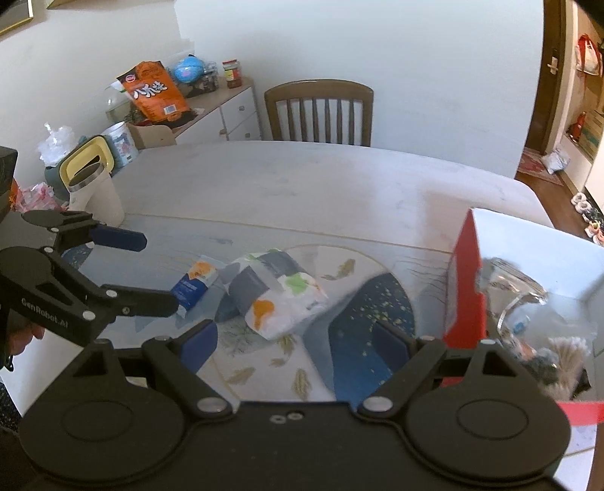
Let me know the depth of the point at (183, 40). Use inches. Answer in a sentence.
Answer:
That's 37.5 in.
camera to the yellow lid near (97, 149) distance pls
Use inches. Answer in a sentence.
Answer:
Its depth is about 24.2 in.
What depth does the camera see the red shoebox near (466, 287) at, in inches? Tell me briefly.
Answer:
Depth: 9.5 in.
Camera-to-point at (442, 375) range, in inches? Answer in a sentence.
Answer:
It's about 3.1 in away.
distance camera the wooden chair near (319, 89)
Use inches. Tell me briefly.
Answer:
About 38.2 in from the camera.
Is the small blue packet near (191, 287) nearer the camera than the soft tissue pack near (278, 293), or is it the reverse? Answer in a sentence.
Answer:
The soft tissue pack is closest.
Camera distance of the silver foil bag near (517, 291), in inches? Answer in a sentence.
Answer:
It's about 9.1 in away.
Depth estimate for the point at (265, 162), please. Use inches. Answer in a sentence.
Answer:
That's 23.2 in.
